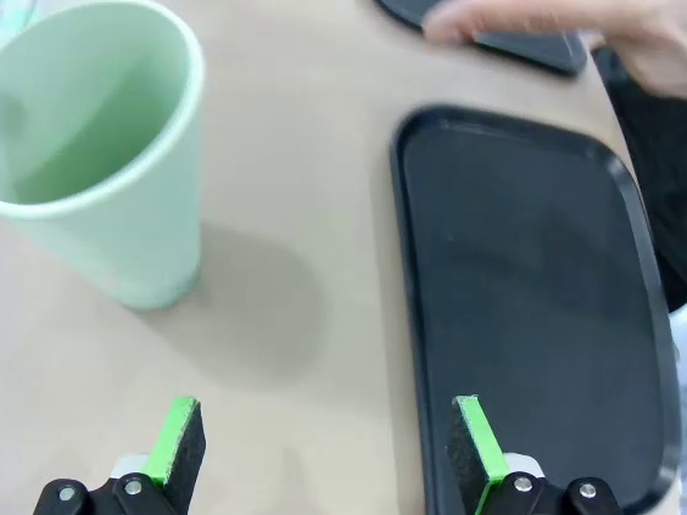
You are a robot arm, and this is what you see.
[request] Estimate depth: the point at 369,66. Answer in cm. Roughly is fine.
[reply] It's 35cm away.
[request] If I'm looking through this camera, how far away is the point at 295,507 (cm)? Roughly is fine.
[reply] 23cm from the camera.
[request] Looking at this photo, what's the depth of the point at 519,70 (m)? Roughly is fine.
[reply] 0.40m from the camera.
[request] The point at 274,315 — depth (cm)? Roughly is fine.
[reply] Close to 27cm.
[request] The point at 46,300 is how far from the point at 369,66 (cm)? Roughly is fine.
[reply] 31cm
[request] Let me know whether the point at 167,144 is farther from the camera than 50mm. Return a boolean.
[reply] true
